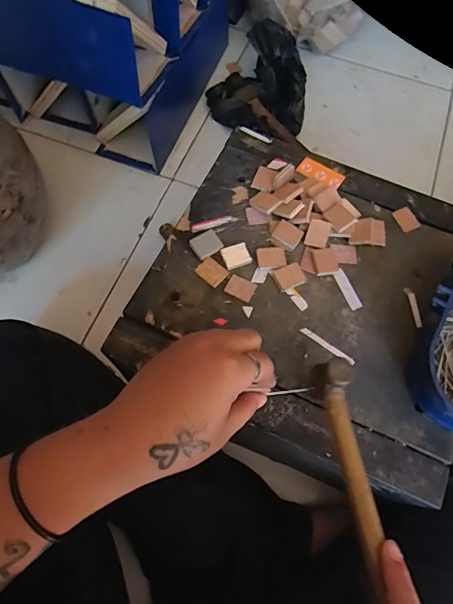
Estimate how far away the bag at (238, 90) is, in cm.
68.7
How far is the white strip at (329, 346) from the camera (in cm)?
33.3
